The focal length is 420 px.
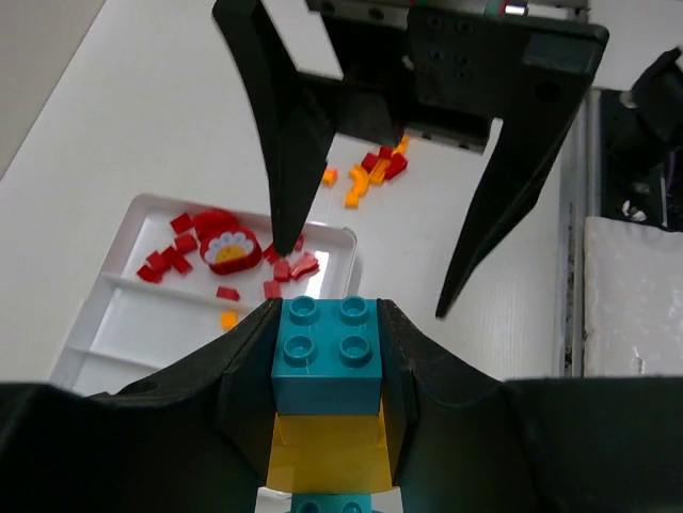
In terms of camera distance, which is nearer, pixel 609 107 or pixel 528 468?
pixel 528 468

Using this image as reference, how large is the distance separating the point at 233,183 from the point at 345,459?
0.440 m

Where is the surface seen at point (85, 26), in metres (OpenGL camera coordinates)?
(-0.381, 0.347, -0.608)

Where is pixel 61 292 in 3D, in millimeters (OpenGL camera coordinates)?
(-323, -34, -471)

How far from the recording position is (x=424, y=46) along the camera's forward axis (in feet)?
0.495

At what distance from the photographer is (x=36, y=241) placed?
49.3cm

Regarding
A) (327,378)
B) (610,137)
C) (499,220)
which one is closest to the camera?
(327,378)

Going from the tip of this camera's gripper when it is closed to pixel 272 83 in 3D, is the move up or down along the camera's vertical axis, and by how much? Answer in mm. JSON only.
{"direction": "up", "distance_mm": 92}

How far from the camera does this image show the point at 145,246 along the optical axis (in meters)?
0.488

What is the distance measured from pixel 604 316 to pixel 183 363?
0.495m

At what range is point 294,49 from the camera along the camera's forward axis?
1.968 feet

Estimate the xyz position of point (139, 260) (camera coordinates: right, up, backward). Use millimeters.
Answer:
(-238, 3, -481)

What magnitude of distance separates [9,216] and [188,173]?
0.221 meters

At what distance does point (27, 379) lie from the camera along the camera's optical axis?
437mm

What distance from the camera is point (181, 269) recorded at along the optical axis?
0.469 metres

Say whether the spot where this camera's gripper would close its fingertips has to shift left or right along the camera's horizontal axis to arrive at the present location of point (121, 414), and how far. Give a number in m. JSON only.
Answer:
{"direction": "left", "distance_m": 0.018}

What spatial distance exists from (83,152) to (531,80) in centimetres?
57.6

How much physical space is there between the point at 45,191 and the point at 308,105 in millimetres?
473

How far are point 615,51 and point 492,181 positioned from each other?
24.05 inches

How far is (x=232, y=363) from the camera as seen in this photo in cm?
8.9

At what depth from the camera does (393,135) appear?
0.707ft

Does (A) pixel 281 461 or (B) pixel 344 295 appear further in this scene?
(B) pixel 344 295

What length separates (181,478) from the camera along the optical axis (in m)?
0.064

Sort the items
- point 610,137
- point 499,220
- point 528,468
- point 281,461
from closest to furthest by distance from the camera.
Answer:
point 528,468
point 281,461
point 499,220
point 610,137

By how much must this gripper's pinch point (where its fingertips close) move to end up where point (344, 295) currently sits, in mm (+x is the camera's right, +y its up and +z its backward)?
(5, -20, -309)

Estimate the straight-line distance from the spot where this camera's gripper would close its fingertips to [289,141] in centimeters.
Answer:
9.2

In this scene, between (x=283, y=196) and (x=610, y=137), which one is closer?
(x=283, y=196)
